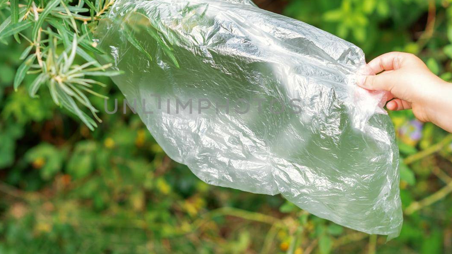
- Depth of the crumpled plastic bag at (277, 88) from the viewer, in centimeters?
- 54.5 cm.
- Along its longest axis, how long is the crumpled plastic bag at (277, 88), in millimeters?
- I'd put the crumpled plastic bag at (277, 88) at 360 mm.
